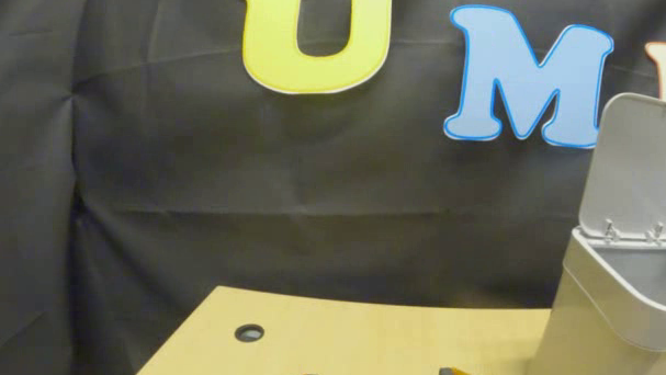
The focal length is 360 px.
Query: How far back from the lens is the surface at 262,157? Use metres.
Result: About 0.734 metres
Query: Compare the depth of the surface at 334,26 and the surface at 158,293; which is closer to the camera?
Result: The surface at 334,26
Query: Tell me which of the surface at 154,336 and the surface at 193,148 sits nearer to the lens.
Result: The surface at 193,148
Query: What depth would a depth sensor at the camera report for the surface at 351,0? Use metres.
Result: About 0.640 metres
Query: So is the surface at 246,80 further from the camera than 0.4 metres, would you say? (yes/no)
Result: Yes
